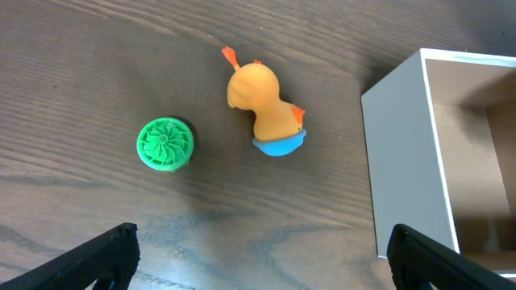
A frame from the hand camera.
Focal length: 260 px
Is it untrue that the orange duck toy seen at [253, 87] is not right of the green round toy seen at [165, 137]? yes
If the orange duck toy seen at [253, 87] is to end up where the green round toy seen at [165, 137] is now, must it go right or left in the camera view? left
